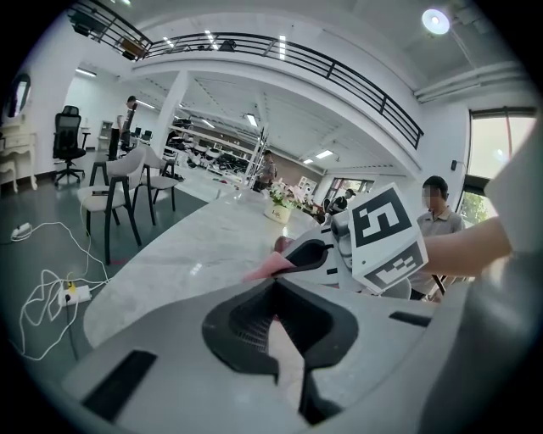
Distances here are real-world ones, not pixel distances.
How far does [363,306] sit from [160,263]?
0.261 m

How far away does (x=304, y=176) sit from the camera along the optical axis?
15.205 ft

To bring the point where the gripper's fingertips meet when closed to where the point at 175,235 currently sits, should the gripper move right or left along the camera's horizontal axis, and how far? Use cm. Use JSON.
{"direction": "left", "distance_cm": 21.9}

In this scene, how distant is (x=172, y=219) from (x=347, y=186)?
4964 mm

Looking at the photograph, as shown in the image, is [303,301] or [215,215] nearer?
[303,301]

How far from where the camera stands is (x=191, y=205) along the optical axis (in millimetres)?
1933

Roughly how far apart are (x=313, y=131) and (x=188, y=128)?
3195mm

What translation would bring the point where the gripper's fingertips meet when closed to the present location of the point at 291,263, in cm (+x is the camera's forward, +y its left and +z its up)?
(7.3, -2.1, -1.8)

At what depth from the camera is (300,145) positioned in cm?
433.0

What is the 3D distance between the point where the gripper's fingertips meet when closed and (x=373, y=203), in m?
0.118

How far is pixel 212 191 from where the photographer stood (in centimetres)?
288.6

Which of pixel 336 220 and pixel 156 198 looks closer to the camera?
pixel 336 220

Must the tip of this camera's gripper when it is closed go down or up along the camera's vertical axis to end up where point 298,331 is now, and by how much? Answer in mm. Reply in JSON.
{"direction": "down", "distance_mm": 33}

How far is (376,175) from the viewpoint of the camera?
128.95 inches

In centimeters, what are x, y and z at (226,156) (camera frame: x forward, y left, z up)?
(222.8, 86.8, 111.6)

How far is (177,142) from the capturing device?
204.0 cm

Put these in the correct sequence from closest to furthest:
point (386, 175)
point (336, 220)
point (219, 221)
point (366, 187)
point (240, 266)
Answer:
point (336, 220) → point (240, 266) → point (219, 221) → point (386, 175) → point (366, 187)

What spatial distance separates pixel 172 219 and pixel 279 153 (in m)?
4.180

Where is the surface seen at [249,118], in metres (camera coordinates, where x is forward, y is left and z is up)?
(3.211, 0.675, 2.853)

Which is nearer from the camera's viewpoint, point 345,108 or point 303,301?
point 303,301

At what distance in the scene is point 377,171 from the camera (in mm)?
3101

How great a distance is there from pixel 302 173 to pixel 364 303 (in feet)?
16.244

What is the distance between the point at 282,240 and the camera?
34.7cm

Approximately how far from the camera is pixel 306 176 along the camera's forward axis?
15.201 feet

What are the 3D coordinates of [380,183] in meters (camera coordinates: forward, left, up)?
(3.028, -3.156, 0.925)

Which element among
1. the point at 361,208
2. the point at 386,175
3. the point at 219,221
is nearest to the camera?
the point at 361,208

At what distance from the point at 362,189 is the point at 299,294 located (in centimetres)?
487.5
